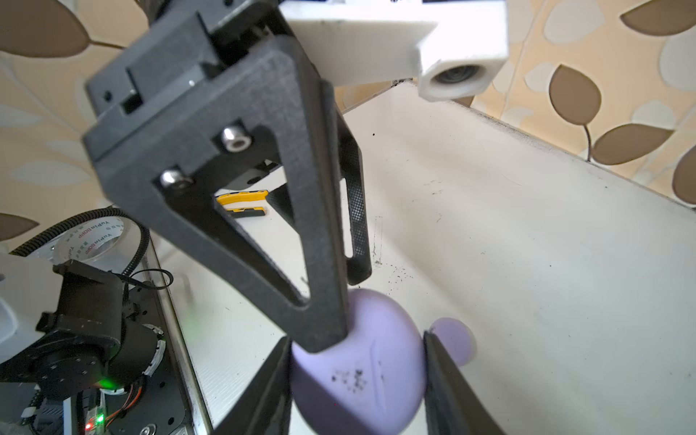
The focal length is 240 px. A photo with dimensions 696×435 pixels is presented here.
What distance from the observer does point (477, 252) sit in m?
0.374

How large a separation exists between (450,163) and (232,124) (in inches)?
19.32

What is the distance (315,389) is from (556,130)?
2.157 feet

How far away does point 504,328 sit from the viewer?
0.310m

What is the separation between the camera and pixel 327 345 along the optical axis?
0.079 m

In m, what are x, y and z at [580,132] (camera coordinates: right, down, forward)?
(0.450, -0.148, 0.491)

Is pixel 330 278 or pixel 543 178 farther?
pixel 543 178

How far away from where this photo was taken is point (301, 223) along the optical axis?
0.234 feet

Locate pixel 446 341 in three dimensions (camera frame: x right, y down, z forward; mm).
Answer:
(105, 143, 286)

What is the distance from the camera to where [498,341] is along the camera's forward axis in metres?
0.302

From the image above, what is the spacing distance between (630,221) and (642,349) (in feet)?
0.658

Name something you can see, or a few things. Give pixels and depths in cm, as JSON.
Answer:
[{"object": "round lavender charging case", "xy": [358, 361], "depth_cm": 8.1}]

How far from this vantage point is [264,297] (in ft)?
0.252

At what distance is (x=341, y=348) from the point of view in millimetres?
82

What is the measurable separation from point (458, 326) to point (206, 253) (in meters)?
0.302

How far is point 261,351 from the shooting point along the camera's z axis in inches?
12.20

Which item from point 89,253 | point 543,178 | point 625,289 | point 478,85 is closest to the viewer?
point 478,85

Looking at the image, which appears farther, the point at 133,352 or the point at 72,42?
the point at 72,42
